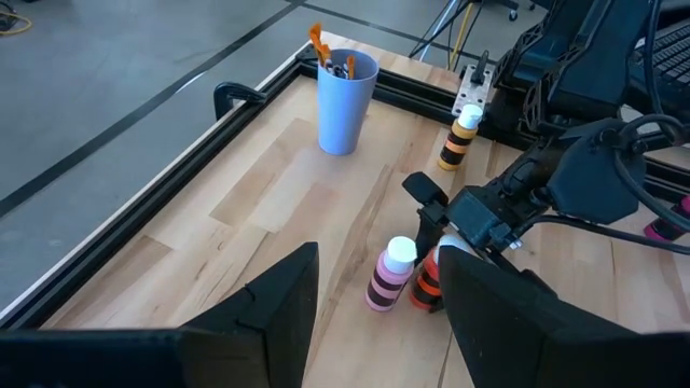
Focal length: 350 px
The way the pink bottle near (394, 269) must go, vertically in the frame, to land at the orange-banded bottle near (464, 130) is up.
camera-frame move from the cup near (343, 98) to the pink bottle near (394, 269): 46 millimetres to the right, 185 millimetres down and 121 millimetres back
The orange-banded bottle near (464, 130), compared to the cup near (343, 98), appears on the right side in the image.
